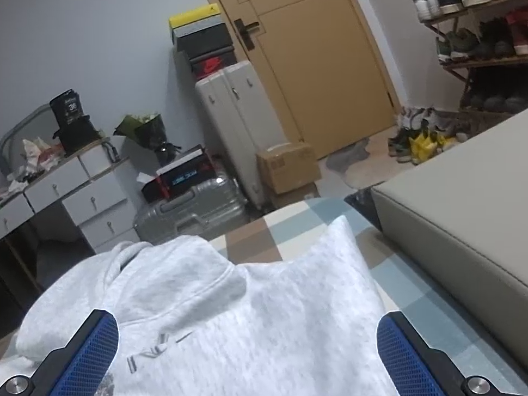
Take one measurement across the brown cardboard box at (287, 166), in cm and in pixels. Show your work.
Real span ≈ 19.5 cm
Endpoints: (281, 144), (294, 189)
Span in the image = √((294 - 281)² + (189 - 144)²) = 47 px
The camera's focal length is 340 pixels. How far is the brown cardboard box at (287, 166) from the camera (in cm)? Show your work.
Depth = focal length · real span / span in the image = 340 · 19.5 / 47 = 141.1 cm
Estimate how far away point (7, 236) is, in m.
1.756
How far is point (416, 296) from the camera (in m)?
0.232
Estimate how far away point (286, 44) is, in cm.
197.7
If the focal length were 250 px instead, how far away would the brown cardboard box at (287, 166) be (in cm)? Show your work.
Depth = focal length · real span / span in the image = 250 · 19.5 / 47 = 103.7 cm
